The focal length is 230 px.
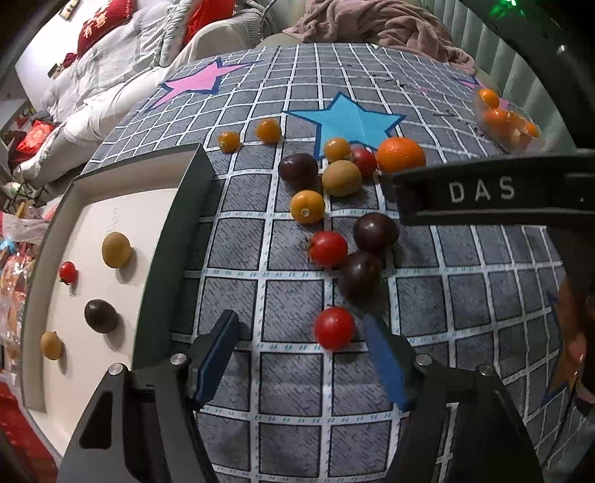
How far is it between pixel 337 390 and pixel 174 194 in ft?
0.62

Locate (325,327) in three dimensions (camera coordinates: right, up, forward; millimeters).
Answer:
(13, -35, 107)

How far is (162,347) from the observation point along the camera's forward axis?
0.11 meters

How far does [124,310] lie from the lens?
5.03 inches

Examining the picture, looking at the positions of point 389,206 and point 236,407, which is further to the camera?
point 389,206

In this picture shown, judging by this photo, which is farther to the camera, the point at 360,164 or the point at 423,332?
the point at 360,164

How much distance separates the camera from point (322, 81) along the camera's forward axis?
0.820ft

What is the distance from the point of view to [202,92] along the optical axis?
26.9 cm

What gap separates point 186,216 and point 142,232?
0.05 metres

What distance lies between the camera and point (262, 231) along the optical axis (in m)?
0.15

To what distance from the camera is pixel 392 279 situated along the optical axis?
0.432 ft

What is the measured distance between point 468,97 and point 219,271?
1.532ft

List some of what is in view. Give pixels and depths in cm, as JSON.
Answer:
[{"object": "orange", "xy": [401, 154], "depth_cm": 14.1}, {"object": "brownish fruit", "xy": [342, 177], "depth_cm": 14.5}, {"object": "white tray", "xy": [159, 207], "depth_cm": 16.6}, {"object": "red tomato", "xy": [334, 327], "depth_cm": 10.6}]

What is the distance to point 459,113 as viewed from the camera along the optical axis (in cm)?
21.9

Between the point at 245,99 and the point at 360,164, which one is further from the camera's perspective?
the point at 245,99

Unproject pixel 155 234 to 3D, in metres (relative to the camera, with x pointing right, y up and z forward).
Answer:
(-0.114, 0.015, 0.154)

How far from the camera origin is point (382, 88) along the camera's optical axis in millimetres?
238

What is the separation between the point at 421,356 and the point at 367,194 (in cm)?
11.9
